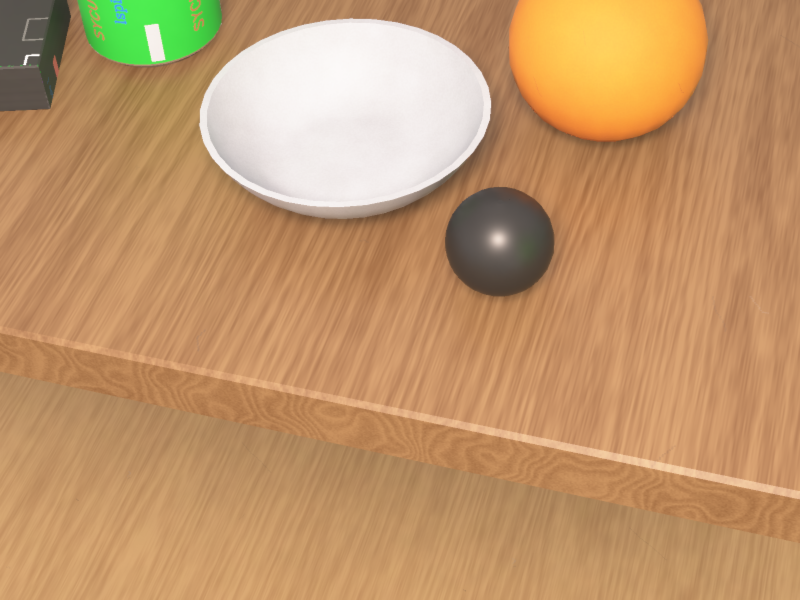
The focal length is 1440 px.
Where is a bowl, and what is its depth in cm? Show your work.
Location: (345, 116)
Endpoints: (200, 119), (489, 119)
Apparent size = 489 − 200 = 289 px
Real size ≈ 12.1 cm
Depth = focal length × real size ÷ apparent size = 1440 × 12.1 ÷ 289 = 60.3 cm
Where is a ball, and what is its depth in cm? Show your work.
Location: (499, 241)
Endpoints: (500, 187), (500, 296)
Apparent size = 296 − 187 = 109 px
Real size ≈ 4.2 cm
Depth = focal length × real size ÷ apparent size = 1440 × 4.2 ÷ 109 = 55.5 cm
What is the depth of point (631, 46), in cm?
57.6
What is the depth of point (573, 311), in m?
0.565
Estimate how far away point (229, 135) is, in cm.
61.6
